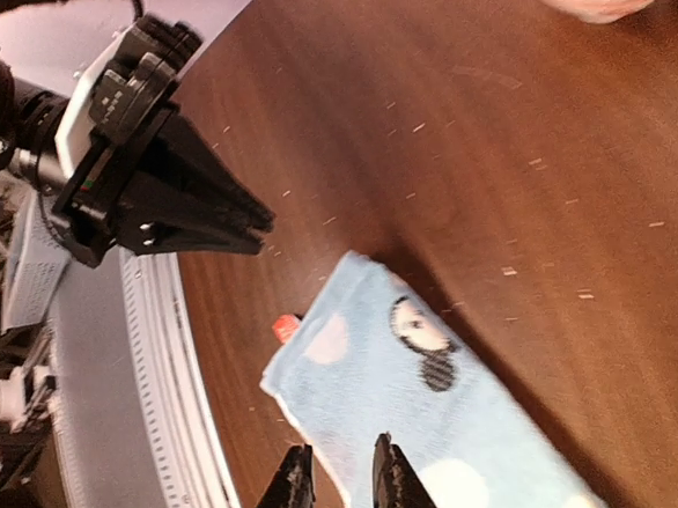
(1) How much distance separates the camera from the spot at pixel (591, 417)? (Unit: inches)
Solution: Roughly 6.6 inches.
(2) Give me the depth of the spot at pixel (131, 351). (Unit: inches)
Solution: Roughly 17.3 inches.
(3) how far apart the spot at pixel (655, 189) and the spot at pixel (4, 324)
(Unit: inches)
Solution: Roughly 42.6 inches.
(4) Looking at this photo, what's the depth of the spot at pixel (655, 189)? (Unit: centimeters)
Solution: Roughly 16.9 centimeters.
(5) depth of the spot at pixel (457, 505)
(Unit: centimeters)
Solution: Roughly 19.1 centimeters.
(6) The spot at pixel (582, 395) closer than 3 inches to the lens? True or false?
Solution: False.
